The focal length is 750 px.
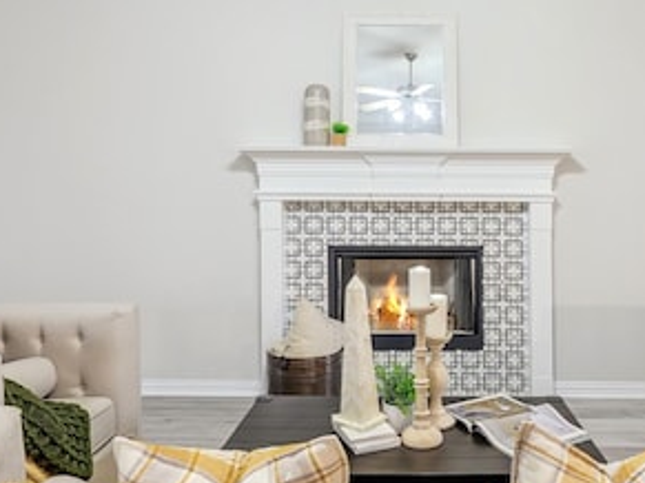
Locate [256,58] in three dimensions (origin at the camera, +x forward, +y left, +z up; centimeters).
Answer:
(425, 36, 103)

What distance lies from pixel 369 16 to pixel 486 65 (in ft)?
2.33

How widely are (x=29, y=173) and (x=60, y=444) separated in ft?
8.16

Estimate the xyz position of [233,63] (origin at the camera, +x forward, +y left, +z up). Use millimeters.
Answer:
(4259, 486, 1005)

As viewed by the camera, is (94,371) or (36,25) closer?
(94,371)

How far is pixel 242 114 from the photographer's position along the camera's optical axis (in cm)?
427

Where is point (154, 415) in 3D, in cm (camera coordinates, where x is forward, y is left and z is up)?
(402, 85, -89)

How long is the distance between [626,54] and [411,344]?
201 cm

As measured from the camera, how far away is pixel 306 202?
13.8 ft

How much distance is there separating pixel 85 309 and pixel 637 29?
3.19m

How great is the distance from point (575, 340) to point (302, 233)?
1.64 m

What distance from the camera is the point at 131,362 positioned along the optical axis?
9.82 ft

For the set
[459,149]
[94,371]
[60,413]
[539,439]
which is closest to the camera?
[539,439]

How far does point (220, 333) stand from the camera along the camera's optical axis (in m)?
4.33

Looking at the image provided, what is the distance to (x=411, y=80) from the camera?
4146mm

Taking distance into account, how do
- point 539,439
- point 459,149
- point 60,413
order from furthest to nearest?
point 459,149 > point 60,413 > point 539,439

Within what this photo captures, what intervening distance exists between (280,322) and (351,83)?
4.55ft

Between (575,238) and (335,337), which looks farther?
(575,238)

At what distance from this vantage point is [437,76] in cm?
413

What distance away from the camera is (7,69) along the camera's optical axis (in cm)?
438

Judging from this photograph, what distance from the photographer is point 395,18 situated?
4.13 metres

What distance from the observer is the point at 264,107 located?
426 cm

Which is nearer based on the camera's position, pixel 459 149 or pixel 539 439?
pixel 539 439
